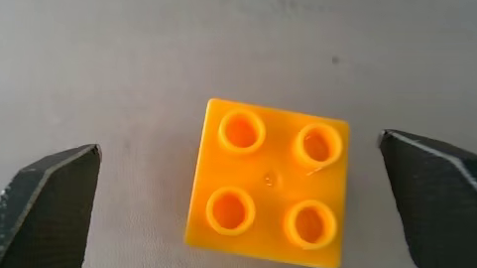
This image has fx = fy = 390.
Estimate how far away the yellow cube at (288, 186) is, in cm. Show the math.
Physical size ≈ 3.6 cm
Edge pixels: (196, 171), (344, 196)
Size in the image = √((344 - 196)² + (196 - 171)²) = 150 px
Depth = focal length × physical size / size in the image = 390 × 3.6 / 150 = 9.4 cm
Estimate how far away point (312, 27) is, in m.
0.136
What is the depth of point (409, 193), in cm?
8.4
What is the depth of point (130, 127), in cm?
12.2
